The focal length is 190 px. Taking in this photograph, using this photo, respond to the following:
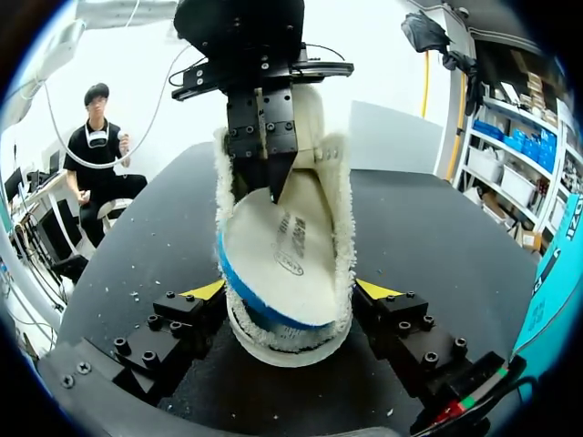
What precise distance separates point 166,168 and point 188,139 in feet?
3.839

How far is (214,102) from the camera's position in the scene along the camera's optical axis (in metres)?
1.164

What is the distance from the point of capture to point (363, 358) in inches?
3.42

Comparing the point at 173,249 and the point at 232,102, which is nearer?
the point at 232,102

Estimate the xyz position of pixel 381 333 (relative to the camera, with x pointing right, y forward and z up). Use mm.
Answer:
(38, 65, -50)

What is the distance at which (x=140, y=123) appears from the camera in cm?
107.1

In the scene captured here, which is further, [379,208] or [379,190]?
[379,190]

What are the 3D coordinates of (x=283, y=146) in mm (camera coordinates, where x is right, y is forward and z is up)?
(-6, 118, 45)

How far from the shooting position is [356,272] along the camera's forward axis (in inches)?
5.87

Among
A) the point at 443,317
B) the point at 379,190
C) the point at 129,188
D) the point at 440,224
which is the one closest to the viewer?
the point at 443,317

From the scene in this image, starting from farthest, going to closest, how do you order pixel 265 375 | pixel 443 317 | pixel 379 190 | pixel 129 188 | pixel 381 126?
pixel 129 188 > pixel 381 126 > pixel 379 190 > pixel 443 317 > pixel 265 375

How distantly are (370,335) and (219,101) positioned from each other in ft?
5.043

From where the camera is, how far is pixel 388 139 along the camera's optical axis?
0.343 meters

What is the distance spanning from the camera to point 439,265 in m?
0.150

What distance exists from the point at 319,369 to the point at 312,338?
0.032 meters

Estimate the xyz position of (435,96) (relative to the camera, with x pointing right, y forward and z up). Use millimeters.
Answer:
(1441, 1235, 1207)

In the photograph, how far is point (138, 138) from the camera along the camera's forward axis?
1.140 m

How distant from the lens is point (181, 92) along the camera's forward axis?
0.346 ft

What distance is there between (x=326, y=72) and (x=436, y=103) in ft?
6.955

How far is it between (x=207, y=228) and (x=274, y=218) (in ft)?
0.351

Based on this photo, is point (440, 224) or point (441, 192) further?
point (441, 192)

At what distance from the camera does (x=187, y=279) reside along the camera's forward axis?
0.131m

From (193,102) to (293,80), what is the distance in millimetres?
1452
